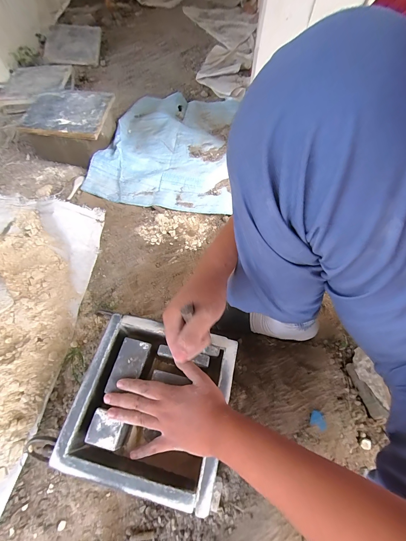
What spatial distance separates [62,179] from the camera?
2.617 feet

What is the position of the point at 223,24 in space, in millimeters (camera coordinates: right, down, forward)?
(128, -1523, 1550)

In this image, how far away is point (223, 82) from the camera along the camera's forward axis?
1093mm

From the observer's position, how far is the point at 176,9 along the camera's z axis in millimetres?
1648

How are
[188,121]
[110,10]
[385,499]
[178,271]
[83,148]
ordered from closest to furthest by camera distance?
[385,499], [178,271], [83,148], [188,121], [110,10]

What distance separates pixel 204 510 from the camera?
33.9 centimetres

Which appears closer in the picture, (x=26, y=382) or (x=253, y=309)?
(x=253, y=309)

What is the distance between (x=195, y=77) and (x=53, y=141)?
30.64 inches

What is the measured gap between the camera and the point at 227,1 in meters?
1.757

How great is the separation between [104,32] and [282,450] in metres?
1.845

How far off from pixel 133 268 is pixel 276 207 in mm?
538

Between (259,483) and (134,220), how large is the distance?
2.182 ft

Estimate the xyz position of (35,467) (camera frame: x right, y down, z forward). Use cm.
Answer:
(-30.1, 35.5, 44.9)

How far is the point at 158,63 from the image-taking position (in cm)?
120.1

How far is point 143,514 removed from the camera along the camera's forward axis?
0.425 m

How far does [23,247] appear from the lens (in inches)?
25.52

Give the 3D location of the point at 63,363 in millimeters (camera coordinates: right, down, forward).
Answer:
(-296, 198, 533)

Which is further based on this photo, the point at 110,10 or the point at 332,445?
the point at 110,10

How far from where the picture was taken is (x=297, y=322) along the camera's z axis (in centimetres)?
44.7

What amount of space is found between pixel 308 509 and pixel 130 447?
0.329 m

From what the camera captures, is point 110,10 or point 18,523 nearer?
point 18,523

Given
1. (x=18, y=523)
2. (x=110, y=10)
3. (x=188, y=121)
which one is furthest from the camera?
(x=110, y=10)

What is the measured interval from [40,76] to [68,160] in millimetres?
454
